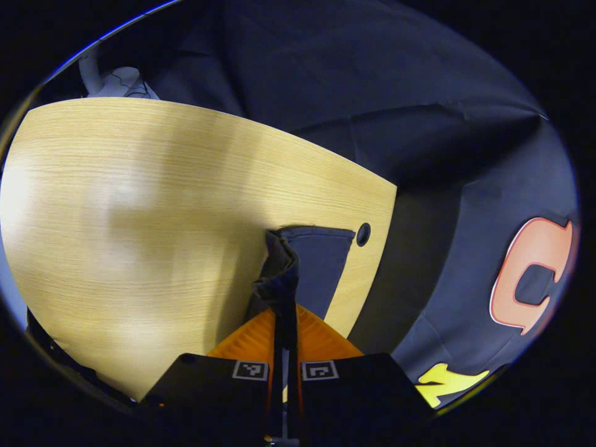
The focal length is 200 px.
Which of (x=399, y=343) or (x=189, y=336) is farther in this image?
(x=399, y=343)

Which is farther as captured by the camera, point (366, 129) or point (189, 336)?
point (366, 129)

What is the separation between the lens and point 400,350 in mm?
367

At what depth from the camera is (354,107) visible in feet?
1.38

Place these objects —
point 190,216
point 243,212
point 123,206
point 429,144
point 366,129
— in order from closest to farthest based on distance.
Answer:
point 123,206, point 190,216, point 243,212, point 429,144, point 366,129

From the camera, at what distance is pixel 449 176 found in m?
0.34

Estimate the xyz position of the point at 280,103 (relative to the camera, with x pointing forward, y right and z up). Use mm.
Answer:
(507, -50, 420)

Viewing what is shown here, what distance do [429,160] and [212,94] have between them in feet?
2.43

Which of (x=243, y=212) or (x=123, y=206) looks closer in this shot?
(x=123, y=206)

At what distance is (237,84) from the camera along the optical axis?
476 millimetres

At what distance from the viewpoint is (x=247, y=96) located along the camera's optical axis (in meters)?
0.52

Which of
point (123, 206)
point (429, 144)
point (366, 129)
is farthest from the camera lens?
point (366, 129)

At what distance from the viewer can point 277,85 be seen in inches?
17.09

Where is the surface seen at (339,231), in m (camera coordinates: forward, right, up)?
(0.339, 0.073, -0.015)

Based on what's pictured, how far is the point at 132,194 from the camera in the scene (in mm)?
134

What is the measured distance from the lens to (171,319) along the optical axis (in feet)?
0.59

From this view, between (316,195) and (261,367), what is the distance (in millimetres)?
259

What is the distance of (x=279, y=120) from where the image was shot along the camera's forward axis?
58.4 cm

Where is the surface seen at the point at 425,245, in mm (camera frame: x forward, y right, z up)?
(383, 291, -55)

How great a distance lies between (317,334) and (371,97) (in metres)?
0.52

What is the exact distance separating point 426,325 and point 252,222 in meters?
0.46

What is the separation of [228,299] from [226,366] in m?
0.19

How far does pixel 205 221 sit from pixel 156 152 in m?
0.10
